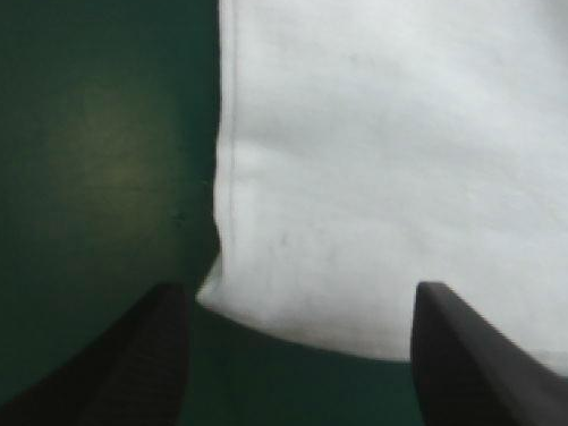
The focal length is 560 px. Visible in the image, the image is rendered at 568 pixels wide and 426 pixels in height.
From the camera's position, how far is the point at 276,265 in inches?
6.21

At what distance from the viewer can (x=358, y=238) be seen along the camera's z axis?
0.495 ft

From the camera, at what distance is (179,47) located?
0.141 meters

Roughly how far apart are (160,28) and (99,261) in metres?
0.069

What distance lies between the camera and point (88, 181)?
156mm

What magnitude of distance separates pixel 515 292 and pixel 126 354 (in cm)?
10.7

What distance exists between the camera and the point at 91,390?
7.9 cm

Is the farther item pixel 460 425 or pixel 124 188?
pixel 124 188

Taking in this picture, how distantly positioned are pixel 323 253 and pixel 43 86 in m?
0.086

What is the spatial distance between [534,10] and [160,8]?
3.58 inches

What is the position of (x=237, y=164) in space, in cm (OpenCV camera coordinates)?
(-1.2, -1.3, 14.7)

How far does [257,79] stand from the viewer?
0.142 m

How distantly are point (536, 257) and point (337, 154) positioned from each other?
6.1cm

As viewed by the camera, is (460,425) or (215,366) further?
(215,366)

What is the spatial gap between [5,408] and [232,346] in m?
0.100

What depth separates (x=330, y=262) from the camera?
6.04 inches

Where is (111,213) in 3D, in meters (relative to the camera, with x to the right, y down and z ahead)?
(-0.048, 0.000, 0.159)

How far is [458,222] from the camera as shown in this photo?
0.152 m

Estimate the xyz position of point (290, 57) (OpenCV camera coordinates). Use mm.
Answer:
(2, -40, 141)

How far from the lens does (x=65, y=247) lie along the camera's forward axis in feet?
0.540
